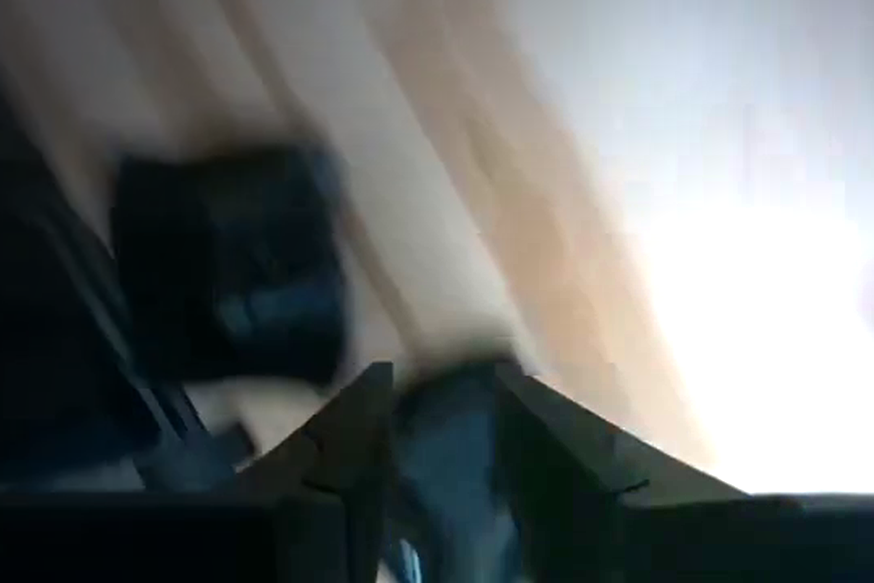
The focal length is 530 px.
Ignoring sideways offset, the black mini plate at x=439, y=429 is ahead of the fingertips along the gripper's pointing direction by 6.4 cm.
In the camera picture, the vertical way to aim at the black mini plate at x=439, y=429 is down.
